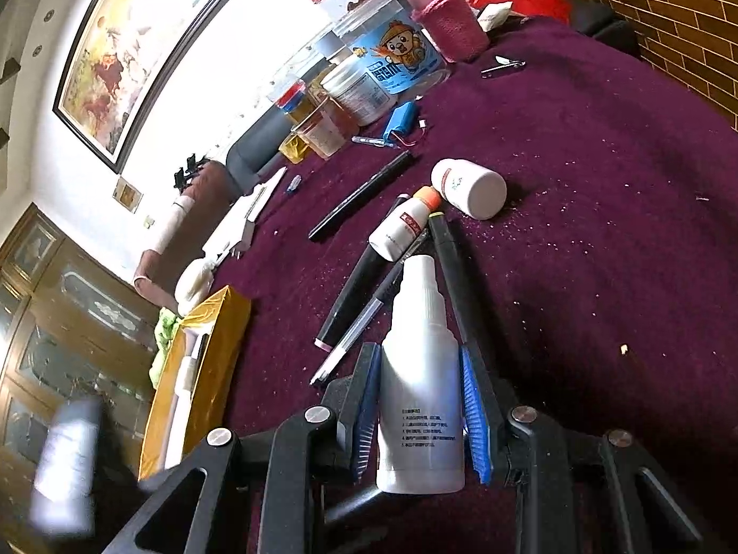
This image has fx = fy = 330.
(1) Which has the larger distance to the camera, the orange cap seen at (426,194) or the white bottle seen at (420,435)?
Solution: Farther: the orange cap
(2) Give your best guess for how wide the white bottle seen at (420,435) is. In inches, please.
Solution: Approximately 1.0in.
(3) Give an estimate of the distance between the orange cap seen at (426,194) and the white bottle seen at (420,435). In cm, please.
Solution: It's about 18.9cm.
